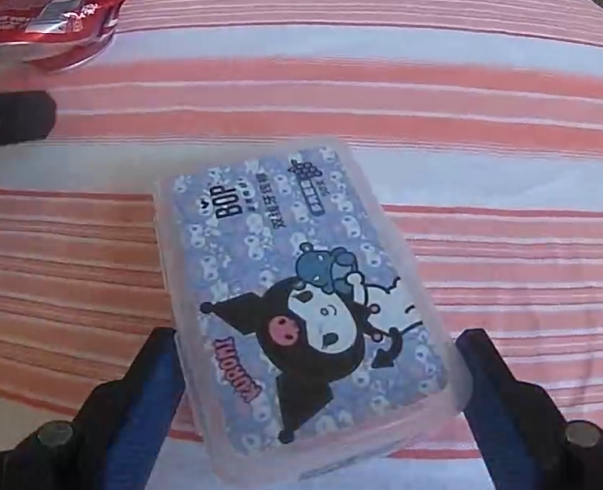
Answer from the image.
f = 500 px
the cartoon label at (303, 298) camera range: 12.1 cm
the point at (299, 378) camera range: 11.1 cm
the point at (434, 375) camera range: 11.1 cm
the point at (464, 454) camera range: 13.9 cm
the point at (341, 23) camera range: 24.6 cm
